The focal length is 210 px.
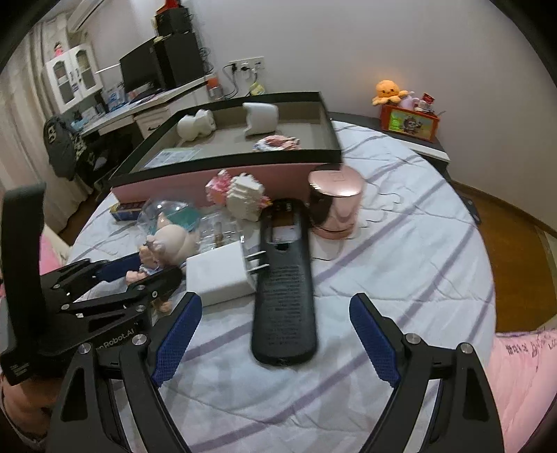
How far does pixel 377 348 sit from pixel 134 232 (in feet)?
0.857

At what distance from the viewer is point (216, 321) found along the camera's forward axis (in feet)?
0.481

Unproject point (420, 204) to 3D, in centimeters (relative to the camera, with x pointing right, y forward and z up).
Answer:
(15.8, 19.3, 3.8)

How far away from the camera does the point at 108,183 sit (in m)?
0.210

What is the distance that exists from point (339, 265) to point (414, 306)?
0.227 feet

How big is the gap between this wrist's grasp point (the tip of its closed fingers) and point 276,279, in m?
0.025

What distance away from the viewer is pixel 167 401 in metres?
0.106

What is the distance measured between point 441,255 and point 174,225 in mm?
242

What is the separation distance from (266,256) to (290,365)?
83 millimetres

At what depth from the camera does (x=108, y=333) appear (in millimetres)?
80

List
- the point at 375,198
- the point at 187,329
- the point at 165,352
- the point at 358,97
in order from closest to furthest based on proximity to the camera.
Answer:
the point at 165,352
the point at 187,329
the point at 375,198
the point at 358,97

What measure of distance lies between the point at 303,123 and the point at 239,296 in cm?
31.3

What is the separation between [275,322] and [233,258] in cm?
5.5

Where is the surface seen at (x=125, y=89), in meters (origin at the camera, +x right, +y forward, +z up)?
(-1.238, 1.134, 1.243)

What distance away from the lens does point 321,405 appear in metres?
0.101

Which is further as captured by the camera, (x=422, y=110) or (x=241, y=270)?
(x=422, y=110)

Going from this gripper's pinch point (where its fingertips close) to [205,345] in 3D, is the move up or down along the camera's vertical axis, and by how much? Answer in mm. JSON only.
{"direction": "down", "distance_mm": 39}

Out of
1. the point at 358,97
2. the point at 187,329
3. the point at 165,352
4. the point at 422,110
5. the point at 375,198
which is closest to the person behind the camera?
the point at 165,352

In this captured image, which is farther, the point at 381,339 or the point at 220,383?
the point at 220,383

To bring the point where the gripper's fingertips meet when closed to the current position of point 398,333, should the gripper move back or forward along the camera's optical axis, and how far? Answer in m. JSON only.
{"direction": "back", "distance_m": 0.057}

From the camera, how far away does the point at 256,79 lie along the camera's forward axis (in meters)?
1.088

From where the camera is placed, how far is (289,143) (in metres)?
0.244

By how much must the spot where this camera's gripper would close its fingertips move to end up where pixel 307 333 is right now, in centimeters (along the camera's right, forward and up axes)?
(2.0, -0.2, -2.4)

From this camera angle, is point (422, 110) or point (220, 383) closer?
point (220, 383)

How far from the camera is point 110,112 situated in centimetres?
136.0

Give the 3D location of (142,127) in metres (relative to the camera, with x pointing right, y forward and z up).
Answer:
(-0.799, 0.993, 0.678)

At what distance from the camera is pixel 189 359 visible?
128 millimetres
